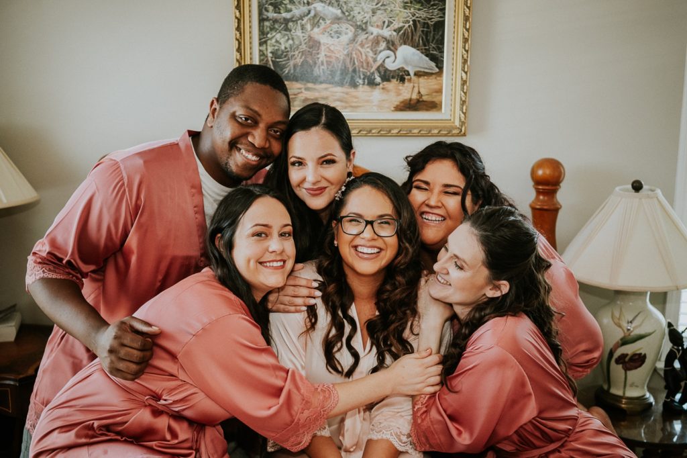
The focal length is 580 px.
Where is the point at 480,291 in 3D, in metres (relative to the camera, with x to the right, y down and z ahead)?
(0.46, 0.21, 1.96)

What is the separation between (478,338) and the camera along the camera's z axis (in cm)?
186

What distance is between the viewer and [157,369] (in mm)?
1696

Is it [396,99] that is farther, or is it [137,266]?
[396,99]

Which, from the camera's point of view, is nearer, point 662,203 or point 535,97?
point 662,203

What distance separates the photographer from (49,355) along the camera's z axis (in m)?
2.08

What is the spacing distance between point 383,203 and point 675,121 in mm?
1902

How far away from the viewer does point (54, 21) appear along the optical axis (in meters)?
2.99

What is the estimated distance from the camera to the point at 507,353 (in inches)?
69.6

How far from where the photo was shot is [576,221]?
3.12m

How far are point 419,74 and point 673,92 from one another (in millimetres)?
1313

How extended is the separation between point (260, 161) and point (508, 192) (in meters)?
1.54

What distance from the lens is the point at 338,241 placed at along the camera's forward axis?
2.10 m

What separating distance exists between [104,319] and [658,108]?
9.27 ft

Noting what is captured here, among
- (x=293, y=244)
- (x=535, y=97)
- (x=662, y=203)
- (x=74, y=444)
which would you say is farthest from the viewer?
(x=535, y=97)

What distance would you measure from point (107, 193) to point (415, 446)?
134 centimetres

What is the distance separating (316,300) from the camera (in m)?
2.11

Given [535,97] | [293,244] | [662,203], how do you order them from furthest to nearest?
[535,97], [662,203], [293,244]

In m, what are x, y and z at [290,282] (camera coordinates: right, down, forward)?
(-0.19, 0.19, 2.09)

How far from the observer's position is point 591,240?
2.63 m

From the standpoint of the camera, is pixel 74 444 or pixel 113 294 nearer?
pixel 74 444

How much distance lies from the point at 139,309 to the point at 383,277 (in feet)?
2.87

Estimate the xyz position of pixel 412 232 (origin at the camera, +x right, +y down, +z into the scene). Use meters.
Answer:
(0.26, 0.01, 2.12)
